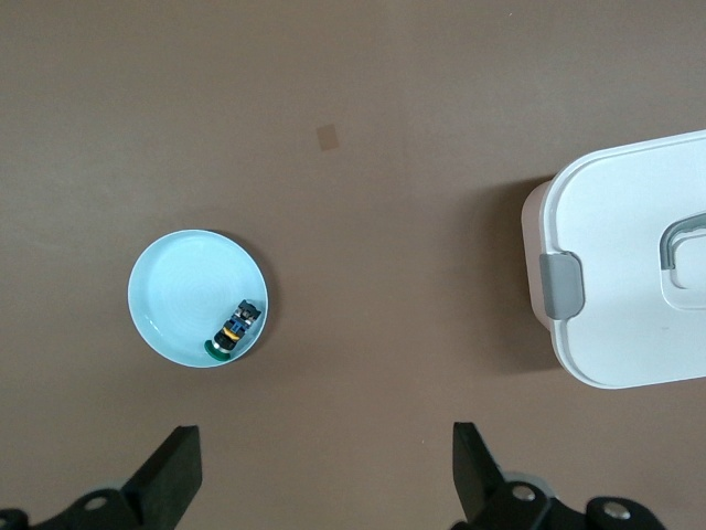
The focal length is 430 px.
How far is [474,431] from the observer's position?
0.137m

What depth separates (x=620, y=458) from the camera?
59.5cm

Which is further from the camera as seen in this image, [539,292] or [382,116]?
[382,116]

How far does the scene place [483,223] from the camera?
1.806 feet

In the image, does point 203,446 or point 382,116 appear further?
point 203,446

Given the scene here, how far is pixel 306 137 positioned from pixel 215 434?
1.405ft

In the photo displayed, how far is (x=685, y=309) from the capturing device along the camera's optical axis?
405 mm

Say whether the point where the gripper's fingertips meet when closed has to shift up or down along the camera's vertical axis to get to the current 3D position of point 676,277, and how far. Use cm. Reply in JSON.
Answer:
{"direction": "up", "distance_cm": 5.5}

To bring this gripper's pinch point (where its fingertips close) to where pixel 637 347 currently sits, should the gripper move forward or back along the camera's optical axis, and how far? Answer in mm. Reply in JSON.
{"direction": "forward", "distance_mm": 247}

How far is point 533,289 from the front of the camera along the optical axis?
51.9 centimetres

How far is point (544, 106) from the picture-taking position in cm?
52.7

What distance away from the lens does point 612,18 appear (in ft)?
1.674

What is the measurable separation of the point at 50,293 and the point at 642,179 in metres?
0.716

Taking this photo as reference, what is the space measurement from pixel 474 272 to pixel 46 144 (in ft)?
1.906

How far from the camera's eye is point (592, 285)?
1.324 ft

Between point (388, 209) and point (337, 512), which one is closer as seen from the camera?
point (388, 209)

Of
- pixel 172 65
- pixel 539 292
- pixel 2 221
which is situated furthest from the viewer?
pixel 2 221

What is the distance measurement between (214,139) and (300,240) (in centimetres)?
16.8

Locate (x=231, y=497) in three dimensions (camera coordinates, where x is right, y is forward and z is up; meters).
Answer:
(-0.183, 0.619, -0.332)

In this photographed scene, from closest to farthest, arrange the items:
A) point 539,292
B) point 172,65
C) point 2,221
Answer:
point 539,292 < point 172,65 < point 2,221

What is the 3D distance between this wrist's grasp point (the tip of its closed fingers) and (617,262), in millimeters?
354

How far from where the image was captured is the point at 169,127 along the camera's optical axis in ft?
1.779

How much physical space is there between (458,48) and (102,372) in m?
0.640

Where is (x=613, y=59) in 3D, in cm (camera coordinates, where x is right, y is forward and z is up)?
(31.4, 51.7, 25.7)

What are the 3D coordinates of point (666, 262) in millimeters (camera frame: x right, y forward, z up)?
(292, 398, 7)

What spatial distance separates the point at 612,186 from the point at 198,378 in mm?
548

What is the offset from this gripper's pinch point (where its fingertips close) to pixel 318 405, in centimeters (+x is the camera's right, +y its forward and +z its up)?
(-4.3, 43.0, -12.7)
